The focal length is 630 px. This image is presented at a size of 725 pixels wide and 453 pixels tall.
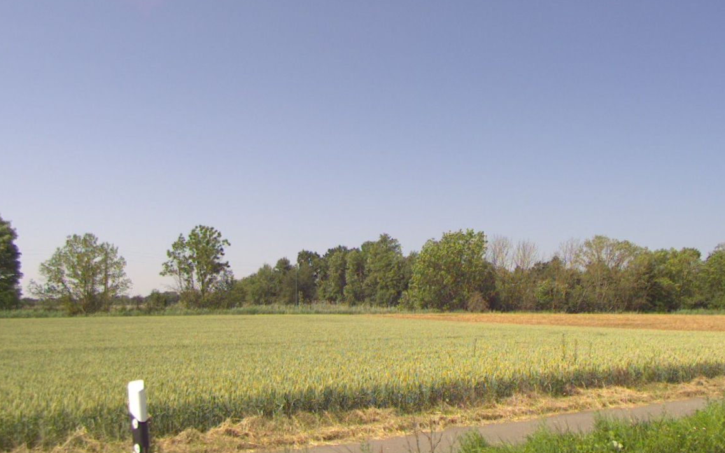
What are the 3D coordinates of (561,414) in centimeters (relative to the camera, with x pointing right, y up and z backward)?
(318, -288, -982)

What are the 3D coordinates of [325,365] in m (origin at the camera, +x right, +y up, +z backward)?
(-0.75, -2.71, -12.55)

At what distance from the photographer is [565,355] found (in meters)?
14.2

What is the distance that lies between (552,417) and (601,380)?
14.0 feet

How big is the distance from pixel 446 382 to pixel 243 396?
151 inches

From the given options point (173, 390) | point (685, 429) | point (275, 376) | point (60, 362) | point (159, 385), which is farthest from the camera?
point (60, 362)

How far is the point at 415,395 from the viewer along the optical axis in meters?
11.0

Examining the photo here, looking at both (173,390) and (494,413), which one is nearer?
(173,390)

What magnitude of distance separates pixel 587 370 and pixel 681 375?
325cm

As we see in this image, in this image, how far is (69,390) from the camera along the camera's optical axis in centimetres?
899

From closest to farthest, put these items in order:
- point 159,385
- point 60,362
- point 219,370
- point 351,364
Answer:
point 159,385, point 219,370, point 351,364, point 60,362

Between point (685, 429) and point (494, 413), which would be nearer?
point (685, 429)

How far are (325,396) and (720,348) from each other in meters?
12.5

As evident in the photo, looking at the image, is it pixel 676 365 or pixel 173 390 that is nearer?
pixel 173 390

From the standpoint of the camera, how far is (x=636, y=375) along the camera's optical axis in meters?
13.8

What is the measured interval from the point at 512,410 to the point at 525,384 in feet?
7.13

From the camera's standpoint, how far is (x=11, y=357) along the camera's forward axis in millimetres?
15823

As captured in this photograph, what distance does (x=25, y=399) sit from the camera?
8.18 metres

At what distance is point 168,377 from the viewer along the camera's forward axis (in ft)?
34.7

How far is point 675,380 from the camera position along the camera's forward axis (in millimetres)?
13515

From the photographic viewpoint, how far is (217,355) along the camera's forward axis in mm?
15700

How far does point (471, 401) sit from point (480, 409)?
1.15m

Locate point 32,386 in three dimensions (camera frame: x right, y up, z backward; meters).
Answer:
(-5.35, -2.49, -9.92)
